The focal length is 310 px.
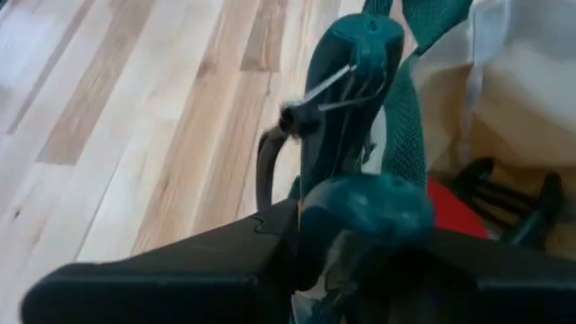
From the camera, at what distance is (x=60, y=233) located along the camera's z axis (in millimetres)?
248

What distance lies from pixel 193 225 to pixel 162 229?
2.5cm

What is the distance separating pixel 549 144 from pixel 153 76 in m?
0.319

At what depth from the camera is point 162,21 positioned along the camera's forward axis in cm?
34.6

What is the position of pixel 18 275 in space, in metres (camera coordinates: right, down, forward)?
(-0.211, 0.089, 0.238)

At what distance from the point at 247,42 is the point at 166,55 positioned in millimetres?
88

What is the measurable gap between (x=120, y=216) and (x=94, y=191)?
0.038 m

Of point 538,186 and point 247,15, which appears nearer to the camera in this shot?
point 538,186

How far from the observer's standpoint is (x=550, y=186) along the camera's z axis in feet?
0.533

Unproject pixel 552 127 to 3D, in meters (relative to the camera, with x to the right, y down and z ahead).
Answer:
(0.115, -0.015, 0.132)

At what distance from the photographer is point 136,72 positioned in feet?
1.038

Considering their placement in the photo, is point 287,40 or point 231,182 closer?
point 231,182

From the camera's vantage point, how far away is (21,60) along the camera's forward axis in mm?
355

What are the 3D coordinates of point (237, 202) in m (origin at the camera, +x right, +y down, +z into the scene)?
(-0.039, 0.031, 0.236)

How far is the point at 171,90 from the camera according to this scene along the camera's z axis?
29.8cm

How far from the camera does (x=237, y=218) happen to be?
0.756ft

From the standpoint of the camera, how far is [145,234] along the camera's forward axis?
0.236 meters

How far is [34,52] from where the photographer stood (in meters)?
0.358

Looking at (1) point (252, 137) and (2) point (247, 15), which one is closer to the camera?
(1) point (252, 137)

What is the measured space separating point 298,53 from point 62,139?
9.50 inches

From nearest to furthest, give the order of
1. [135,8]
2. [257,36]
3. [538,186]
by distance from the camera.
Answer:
[538,186] < [257,36] < [135,8]

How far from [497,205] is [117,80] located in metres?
0.352

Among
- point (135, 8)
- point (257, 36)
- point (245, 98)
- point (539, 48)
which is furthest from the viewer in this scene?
point (135, 8)
